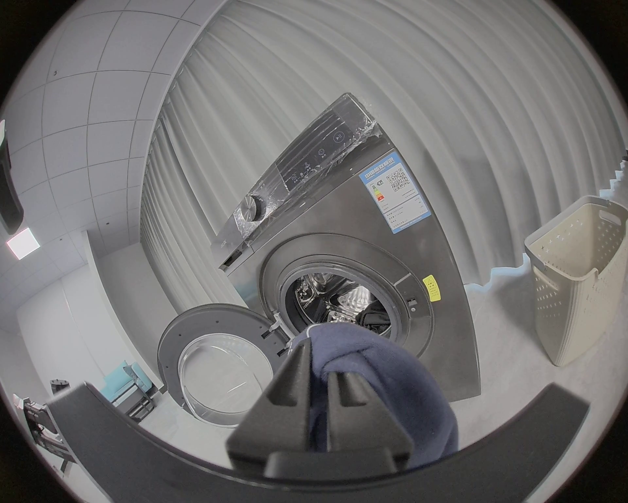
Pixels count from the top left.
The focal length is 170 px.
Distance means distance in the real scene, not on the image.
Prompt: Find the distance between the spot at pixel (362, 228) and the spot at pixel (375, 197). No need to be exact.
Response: 2 in

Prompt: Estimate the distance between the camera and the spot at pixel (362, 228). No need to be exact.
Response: 11 in

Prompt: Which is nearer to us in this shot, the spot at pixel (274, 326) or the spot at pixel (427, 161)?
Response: The spot at pixel (274, 326)

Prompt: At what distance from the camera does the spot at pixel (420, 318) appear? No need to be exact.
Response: 12 in

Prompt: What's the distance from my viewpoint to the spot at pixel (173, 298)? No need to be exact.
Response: 108 in

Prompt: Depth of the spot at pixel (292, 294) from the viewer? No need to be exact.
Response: 19 in

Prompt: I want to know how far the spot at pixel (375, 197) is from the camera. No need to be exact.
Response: 10 in

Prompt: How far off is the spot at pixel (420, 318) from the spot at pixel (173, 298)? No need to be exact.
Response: 158 in

